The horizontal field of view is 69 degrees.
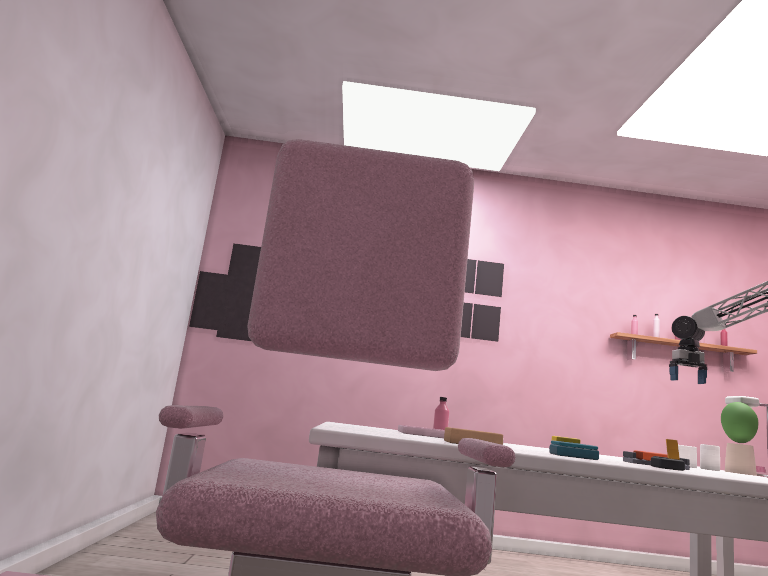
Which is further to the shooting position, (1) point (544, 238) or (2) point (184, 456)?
(1) point (544, 238)

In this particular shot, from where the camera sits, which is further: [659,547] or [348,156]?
[659,547]

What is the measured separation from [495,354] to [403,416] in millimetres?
841

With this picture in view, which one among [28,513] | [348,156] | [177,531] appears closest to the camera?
[177,531]

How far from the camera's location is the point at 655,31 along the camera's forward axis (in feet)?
9.235

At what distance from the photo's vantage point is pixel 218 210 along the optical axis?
4.378 m

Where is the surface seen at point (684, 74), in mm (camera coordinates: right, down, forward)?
(1642, -1167, 3064)

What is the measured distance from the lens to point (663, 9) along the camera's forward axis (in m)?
2.667

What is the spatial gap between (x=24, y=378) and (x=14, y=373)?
0.075 metres

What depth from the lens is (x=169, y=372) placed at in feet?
12.823

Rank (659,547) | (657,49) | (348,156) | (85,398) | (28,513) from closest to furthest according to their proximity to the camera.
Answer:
(348,156), (28,513), (85,398), (657,49), (659,547)

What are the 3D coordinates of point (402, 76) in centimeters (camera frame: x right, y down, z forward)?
(11.4, -129.9, 344.4)

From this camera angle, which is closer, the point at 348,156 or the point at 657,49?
the point at 348,156

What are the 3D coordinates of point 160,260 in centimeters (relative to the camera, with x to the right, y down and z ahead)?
(-138.4, -17.0, 347.3)

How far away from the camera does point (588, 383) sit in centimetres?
425.4

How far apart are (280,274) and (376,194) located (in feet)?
1.326

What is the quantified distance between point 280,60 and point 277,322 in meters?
2.299

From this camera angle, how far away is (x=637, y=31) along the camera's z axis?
2.830 m

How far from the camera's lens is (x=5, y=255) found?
1.996 meters

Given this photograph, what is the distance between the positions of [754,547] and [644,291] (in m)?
1.992

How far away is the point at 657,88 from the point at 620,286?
1664 mm

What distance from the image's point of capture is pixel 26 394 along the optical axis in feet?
7.327

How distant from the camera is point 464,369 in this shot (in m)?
4.223
